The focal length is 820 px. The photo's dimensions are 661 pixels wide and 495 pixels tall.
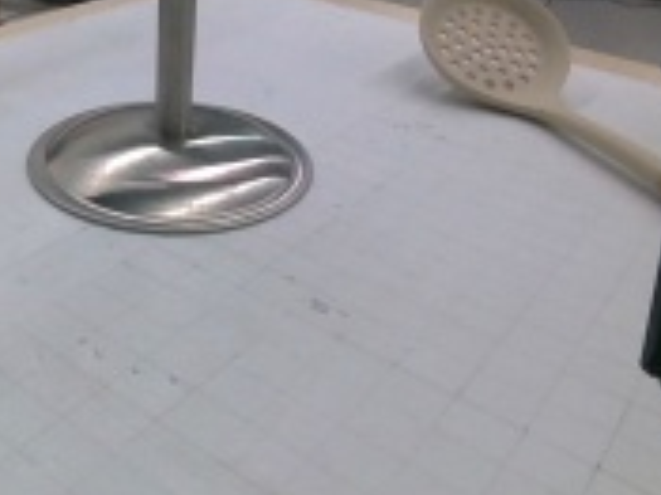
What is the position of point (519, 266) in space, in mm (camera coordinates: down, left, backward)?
(7, -82, -388)

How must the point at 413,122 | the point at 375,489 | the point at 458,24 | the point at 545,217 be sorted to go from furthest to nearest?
the point at 458,24 > the point at 413,122 > the point at 545,217 > the point at 375,489

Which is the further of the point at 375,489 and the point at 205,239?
the point at 205,239

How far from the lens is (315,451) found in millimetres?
275

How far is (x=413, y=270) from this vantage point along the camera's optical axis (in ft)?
1.226

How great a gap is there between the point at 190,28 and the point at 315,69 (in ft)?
0.625

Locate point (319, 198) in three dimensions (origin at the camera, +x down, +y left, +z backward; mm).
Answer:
(-25, 7, -418)

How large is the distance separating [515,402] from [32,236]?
21.1cm

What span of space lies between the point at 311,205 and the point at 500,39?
9.20 inches

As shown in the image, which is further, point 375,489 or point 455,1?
point 455,1

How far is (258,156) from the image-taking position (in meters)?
0.436

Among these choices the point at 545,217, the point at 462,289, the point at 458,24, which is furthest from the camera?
the point at 458,24

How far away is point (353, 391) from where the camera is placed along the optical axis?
30.2 cm

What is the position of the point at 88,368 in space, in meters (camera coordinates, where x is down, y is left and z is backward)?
(0.044, 0.087, -0.290)

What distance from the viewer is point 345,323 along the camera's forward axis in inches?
13.20

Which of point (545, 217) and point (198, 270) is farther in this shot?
point (545, 217)

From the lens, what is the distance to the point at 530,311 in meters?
0.359

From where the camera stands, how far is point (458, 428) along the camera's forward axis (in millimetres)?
295

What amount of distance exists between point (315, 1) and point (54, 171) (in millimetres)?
386

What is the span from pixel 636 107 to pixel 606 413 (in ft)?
1.062

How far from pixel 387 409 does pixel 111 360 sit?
0.324 feet

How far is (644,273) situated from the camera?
39.7 centimetres

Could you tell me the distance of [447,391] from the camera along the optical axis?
0.310m
